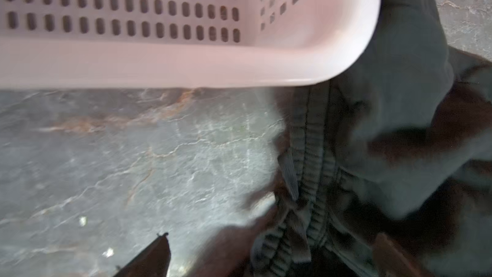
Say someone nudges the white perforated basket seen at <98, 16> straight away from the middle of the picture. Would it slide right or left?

Left.

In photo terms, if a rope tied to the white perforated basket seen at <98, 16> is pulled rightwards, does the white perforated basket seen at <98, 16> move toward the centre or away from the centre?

Toward the centre.

